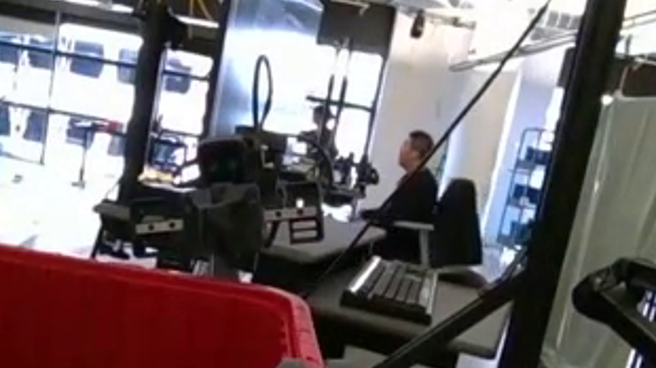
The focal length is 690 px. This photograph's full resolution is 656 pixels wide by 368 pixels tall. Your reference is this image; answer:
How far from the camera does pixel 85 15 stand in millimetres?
5507

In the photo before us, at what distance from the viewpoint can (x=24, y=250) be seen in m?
0.574

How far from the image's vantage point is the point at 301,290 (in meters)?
1.225

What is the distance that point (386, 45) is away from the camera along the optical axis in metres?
5.616

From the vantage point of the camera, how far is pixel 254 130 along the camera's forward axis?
0.739 metres

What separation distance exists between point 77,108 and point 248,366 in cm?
515.6

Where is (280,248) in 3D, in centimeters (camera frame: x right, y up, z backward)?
(-8.5, -11.2, -117.9)

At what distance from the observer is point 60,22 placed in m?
5.466

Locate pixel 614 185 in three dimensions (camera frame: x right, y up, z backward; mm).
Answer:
(1570, -20, -4002)

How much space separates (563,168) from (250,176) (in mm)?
362

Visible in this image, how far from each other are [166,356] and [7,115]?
17.499 feet

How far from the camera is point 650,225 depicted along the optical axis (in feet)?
12.147

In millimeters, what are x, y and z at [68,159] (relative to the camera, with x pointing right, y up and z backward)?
(-2058, 196, -5293)

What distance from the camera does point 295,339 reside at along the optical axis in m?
0.482

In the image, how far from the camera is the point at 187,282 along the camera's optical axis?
59.2 centimetres
